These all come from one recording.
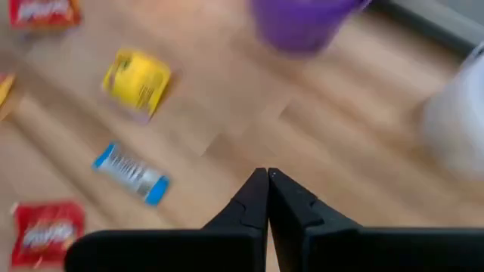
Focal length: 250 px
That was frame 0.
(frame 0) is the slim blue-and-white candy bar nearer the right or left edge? Left
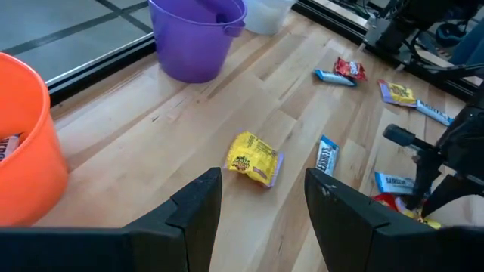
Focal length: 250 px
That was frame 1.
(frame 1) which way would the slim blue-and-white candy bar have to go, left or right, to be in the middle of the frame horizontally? Left
